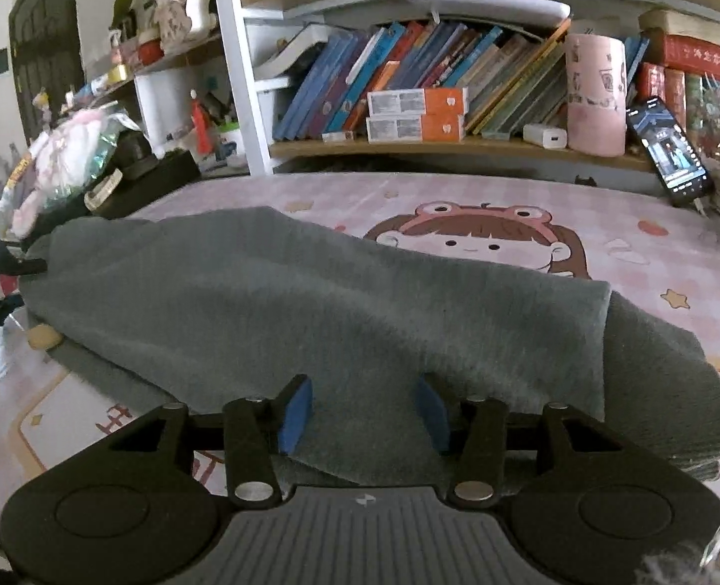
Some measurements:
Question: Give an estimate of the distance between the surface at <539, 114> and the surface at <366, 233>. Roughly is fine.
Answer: The distance is about 342 millimeters.

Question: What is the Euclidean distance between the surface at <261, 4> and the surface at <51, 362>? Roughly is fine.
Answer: I'd say 611 millimeters.

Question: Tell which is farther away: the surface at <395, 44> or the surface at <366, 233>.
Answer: I'd go with the surface at <395, 44>.

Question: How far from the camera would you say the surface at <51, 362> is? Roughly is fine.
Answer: About 230 millimeters.

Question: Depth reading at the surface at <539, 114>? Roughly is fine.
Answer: 452 millimeters.

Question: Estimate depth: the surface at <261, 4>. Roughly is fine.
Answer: The surface at <261, 4> sits about 482 millimeters away.

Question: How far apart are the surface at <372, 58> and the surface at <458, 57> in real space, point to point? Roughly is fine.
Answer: Just about 141 millimeters.

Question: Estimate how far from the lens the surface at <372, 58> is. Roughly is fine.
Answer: Roughly 515 millimeters.

